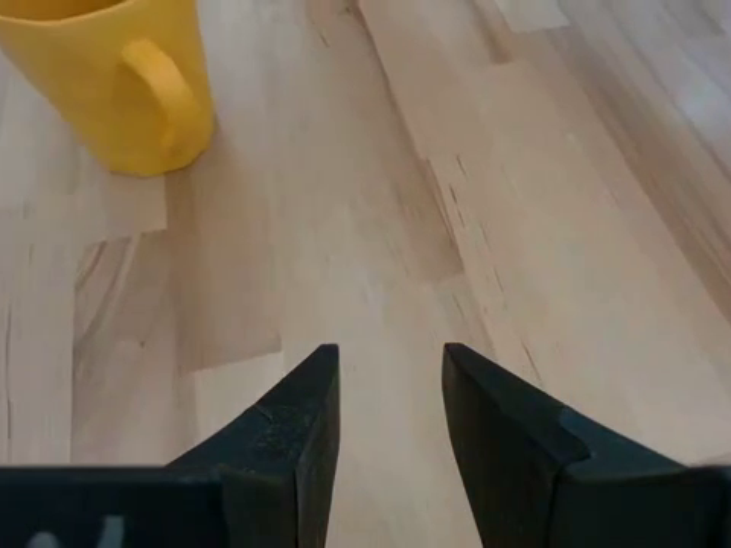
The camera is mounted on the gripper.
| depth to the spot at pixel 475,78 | 31 centimeters |
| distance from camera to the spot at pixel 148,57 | 20 centimeters |
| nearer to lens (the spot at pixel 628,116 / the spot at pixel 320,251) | the spot at pixel 320,251 |
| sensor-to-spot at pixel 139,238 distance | 25 centimeters |
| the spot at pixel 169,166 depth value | 26 centimeters |
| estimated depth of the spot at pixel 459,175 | 27 centimeters |
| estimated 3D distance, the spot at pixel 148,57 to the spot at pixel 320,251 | 11 centimeters |
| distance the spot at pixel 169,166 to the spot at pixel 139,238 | 4 centimeters |
